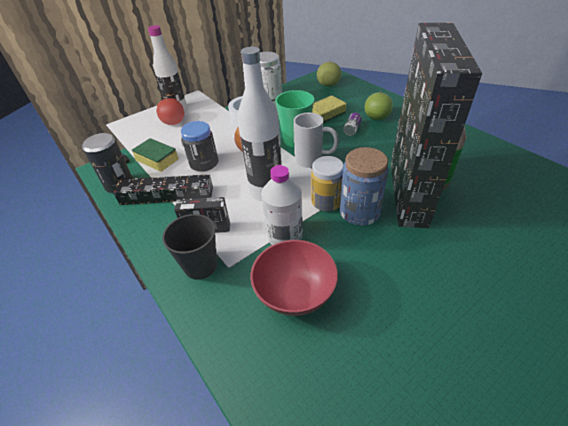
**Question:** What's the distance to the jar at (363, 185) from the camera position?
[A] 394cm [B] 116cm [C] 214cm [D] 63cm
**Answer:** [D]

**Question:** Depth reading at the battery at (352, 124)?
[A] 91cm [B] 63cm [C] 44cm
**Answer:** [A]

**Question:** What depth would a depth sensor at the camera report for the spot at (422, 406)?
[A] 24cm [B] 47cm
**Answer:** [B]

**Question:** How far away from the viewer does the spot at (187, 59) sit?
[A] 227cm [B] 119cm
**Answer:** [B]

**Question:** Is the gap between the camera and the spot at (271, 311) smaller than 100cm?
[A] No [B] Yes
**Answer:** [B]

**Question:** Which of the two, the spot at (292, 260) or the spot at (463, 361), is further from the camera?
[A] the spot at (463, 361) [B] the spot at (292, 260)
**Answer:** [B]

